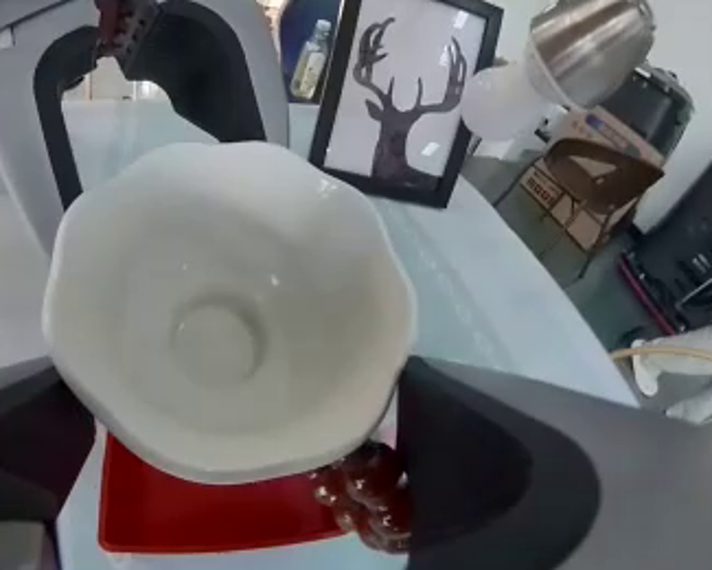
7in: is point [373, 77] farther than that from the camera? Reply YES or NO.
YES
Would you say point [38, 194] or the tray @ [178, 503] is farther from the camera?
tray @ [178, 503]
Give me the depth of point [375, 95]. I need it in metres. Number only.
0.27
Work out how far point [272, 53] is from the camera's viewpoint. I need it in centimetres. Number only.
11
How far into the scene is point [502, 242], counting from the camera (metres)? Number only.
0.35
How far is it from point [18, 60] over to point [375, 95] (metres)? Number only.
0.27
